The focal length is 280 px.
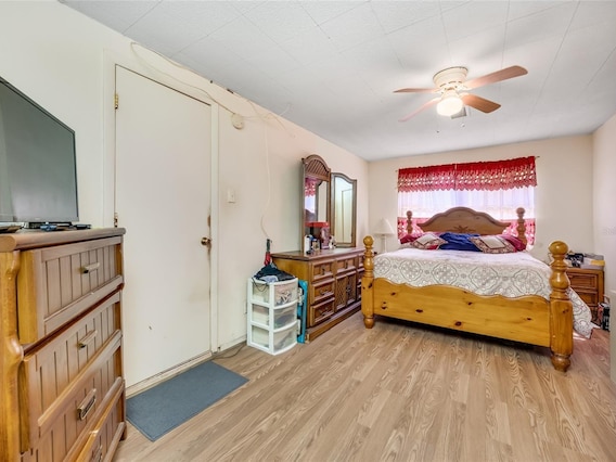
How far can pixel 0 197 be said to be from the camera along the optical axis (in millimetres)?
801

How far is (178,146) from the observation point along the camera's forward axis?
2.00 meters

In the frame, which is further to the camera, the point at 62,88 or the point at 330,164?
the point at 330,164

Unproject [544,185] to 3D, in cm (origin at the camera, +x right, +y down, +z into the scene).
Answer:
(319, -61, 393)

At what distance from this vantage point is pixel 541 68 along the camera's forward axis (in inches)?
85.3

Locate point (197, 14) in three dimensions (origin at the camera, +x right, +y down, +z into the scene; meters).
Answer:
(-0.63, -1.23, 1.54)

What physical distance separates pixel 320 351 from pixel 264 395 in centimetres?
75

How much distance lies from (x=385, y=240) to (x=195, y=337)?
12.1 feet

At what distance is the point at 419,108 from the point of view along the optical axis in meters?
2.58

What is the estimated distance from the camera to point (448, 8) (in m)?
1.54

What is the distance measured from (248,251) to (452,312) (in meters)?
1.99

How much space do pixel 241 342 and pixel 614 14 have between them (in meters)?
3.33

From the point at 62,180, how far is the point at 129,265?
0.74 m

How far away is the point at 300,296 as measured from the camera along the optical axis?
105 inches

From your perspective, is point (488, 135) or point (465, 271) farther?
point (488, 135)

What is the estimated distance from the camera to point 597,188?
354 centimetres

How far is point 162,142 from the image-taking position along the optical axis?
1898 millimetres

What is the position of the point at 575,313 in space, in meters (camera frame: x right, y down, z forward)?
(2.08, 0.65, 2.28)

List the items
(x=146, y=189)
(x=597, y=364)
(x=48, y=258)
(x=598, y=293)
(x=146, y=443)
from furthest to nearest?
(x=598, y=293) > (x=597, y=364) > (x=146, y=189) > (x=146, y=443) > (x=48, y=258)

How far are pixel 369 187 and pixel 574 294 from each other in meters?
3.27

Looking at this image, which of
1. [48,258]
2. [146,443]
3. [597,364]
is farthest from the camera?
[597,364]

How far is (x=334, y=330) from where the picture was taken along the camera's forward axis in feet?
9.63
